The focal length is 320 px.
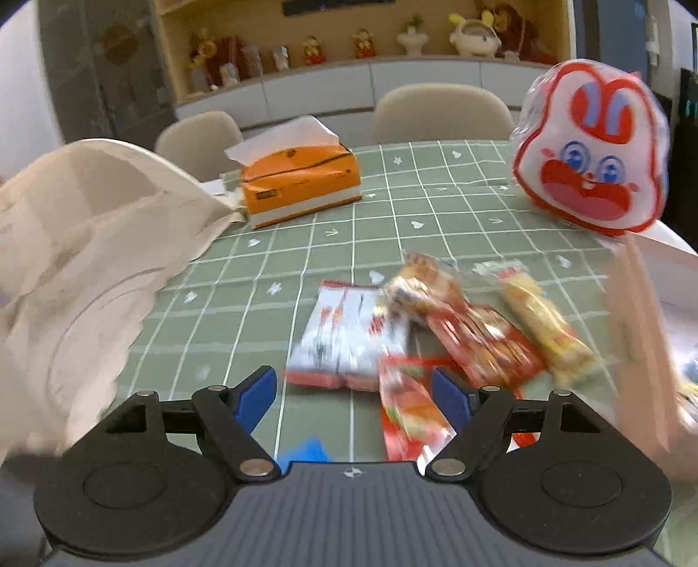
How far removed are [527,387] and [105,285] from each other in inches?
19.85

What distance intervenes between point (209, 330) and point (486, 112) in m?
0.785

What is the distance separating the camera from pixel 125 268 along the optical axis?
376mm

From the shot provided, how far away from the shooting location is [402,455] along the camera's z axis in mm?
161

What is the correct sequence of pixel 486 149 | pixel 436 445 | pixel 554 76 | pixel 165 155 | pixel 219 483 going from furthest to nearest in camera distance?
pixel 165 155
pixel 486 149
pixel 554 76
pixel 436 445
pixel 219 483

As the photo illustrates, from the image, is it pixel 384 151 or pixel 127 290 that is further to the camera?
pixel 384 151

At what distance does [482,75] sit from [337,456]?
1.300m

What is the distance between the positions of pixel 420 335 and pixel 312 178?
0.256 metres

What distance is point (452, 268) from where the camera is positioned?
29.7cm

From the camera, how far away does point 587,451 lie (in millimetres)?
49

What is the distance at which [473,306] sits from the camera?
23.6 centimetres

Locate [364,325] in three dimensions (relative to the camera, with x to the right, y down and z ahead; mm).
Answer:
(9, 22, 240)

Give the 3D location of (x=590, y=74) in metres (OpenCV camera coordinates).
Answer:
(0.266, -0.247, 0.225)

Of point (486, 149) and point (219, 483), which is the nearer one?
point (219, 483)

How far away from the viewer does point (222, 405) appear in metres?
0.083

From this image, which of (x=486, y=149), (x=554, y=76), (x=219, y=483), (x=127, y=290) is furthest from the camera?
(x=486, y=149)

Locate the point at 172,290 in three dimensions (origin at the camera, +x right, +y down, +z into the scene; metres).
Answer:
(-0.211, -0.006, 0.339)

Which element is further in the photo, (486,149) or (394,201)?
(486,149)

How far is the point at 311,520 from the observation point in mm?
40

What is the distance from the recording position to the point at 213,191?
1.874 ft

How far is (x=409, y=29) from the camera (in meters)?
1.014

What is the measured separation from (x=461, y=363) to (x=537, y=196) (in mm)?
268

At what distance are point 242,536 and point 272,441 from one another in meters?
0.176
